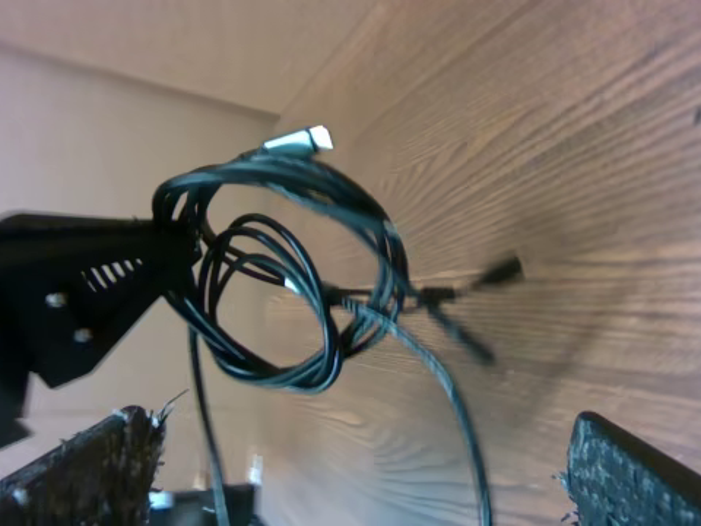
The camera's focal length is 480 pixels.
[request] Please determine how far apart the surface at (x=22, y=203) and the surface at (x=130, y=437) are. A rough figure will do.
[reply] 37in
[request] Is the surface at (x=130, y=437) out past 1.9in from the camera? Yes or no?
[reply] yes
[request] depth of the surface at (x=22, y=203)
A rough figure will do.
[reply] 33in
[request] How far is the surface at (x=294, y=379) from me, looking through this camera? A rough figure will do.
[reply] 9in
[request] Camera distance of the surface at (x=440, y=130)? A rough figure will do.
[reply] 19in
[request] Relative to the surface at (x=83, y=40), how far back does the surface at (x=203, y=447) sit? A rough figure will do.
[reply] 5in
